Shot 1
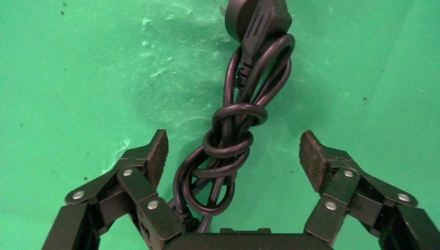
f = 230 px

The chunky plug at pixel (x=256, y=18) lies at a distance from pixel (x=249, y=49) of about 0.6 in.
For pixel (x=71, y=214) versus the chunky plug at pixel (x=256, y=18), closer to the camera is pixel (x=71, y=214).
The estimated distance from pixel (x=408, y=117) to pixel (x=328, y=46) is 3.2 in.
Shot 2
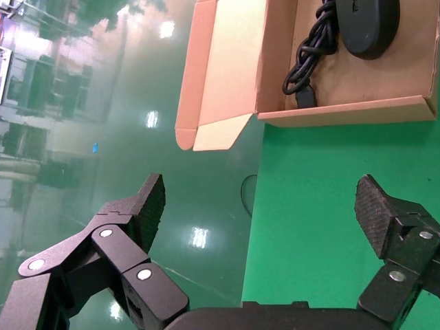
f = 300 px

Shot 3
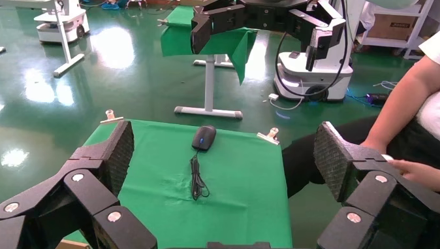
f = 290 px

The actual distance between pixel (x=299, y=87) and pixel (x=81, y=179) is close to 89.8 in.
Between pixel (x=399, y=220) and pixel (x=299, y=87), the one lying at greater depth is pixel (x=299, y=87).
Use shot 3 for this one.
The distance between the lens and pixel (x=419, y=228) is 3.9 in.
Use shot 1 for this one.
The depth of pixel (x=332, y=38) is 5.8 in.
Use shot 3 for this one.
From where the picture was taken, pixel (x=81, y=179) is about 4.0 in away.
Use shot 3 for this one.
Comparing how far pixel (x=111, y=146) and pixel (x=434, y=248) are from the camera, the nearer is pixel (x=434, y=248).
